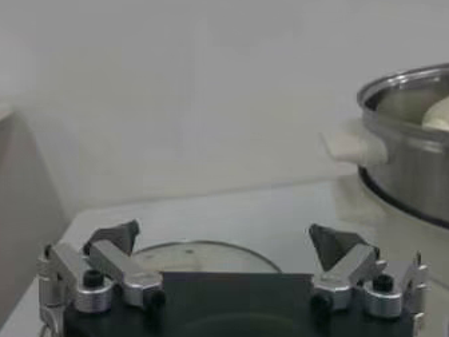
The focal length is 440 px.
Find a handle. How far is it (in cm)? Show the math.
Position in the image: (354, 146)
Opposite edges: (333, 157), (377, 137)
Apparent size = sqrt((377 - 333)^2 + (157 - 137)^2) = 48 px
True size ≈ 3.9 cm
Depth = focal length * true size / apparent size = 440 * 3.9 / 48 = 35.8 cm
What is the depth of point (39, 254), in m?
0.830
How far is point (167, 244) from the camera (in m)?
0.636
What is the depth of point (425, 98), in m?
0.484
